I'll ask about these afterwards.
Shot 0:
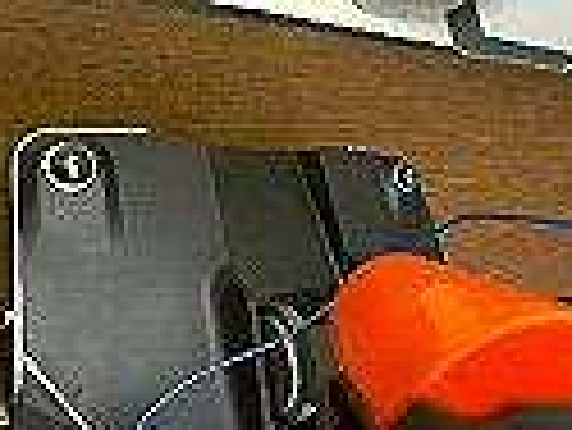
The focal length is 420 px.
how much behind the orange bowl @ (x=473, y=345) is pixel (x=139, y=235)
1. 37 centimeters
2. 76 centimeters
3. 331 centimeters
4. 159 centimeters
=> 1
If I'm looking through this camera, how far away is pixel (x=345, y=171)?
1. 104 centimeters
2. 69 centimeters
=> 2
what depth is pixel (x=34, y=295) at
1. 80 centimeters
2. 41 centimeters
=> 2
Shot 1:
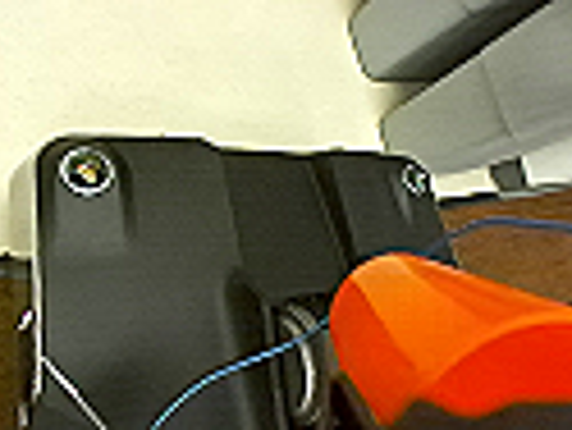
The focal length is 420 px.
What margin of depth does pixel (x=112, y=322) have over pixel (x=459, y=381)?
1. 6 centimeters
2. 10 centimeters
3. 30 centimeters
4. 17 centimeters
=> 3
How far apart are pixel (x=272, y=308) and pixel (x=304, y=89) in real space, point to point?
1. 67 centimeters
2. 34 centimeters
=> 1
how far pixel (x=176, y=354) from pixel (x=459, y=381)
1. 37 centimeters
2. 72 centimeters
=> 1
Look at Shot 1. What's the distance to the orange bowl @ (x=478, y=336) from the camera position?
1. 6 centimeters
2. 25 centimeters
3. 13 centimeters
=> 3
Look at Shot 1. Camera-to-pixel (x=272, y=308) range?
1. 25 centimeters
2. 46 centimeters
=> 2
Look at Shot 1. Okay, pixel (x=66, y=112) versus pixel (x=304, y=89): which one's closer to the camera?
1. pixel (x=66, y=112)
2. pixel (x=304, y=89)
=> 1
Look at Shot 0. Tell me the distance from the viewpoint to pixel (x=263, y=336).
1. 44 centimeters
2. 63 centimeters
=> 1
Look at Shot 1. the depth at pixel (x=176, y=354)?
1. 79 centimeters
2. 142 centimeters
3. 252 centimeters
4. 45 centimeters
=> 4
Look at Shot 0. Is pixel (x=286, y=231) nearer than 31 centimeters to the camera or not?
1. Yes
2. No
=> 2
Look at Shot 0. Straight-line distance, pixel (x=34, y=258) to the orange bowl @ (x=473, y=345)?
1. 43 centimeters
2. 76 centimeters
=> 1
